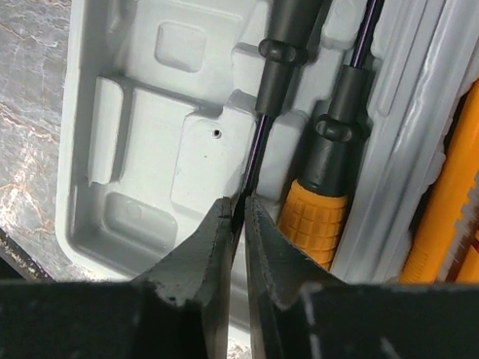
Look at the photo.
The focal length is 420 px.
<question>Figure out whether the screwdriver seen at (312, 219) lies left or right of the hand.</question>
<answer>Right</answer>
